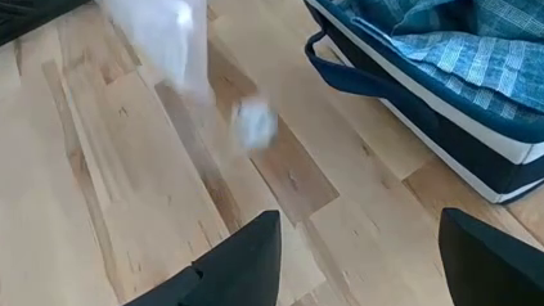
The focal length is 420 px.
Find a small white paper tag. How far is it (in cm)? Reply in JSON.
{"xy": [251, 122], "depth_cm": 38.8}
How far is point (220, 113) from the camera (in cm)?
40.1
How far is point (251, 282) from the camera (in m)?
0.08
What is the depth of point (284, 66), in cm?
42.0
